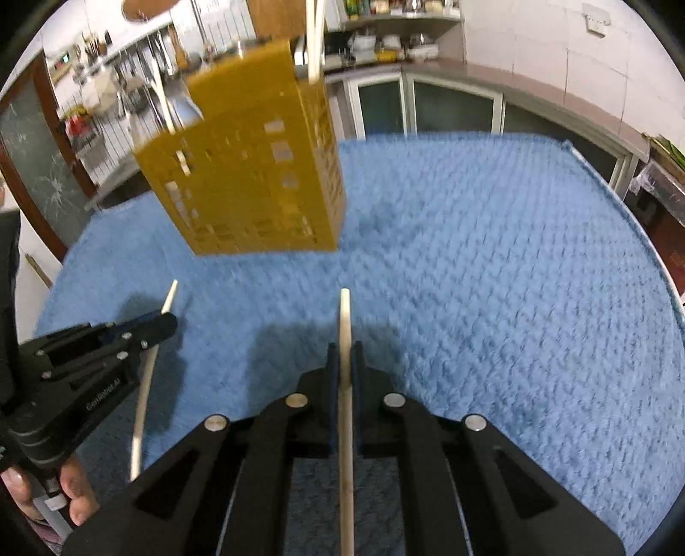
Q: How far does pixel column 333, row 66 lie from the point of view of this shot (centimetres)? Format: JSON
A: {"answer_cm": 86.5}
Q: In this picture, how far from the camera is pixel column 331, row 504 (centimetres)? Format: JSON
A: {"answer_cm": 10.2}
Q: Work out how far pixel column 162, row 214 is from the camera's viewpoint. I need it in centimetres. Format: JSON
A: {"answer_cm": 32.7}
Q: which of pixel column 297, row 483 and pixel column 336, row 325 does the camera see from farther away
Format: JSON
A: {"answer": "pixel column 336, row 325"}
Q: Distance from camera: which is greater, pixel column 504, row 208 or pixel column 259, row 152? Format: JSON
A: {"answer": "pixel column 504, row 208"}
